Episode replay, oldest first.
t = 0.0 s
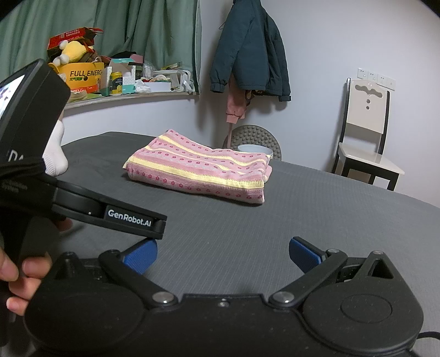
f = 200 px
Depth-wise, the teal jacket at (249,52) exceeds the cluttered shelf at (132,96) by 26.0 cm.
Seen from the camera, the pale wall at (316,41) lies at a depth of 115.4 cm.
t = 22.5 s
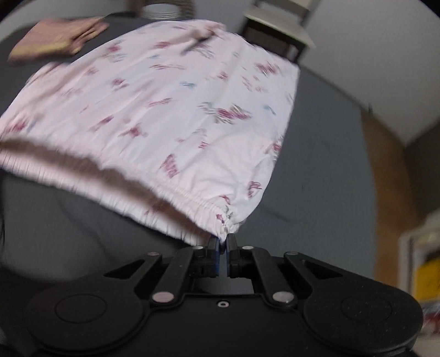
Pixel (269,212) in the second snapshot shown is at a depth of 27.2 cm.
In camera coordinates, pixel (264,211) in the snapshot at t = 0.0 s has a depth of 33.6 cm.
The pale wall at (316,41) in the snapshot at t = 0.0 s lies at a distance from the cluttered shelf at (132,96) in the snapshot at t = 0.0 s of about 138.7 cm.
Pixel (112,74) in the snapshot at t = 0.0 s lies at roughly 73.6 cm from the camera.
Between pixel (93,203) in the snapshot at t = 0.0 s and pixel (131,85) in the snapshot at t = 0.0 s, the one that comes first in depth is pixel (93,203) in the snapshot at t = 0.0 s.
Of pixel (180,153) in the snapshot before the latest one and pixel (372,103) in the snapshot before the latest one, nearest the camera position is pixel (180,153) in the snapshot before the latest one.
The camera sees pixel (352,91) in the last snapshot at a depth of 145.6 cm.
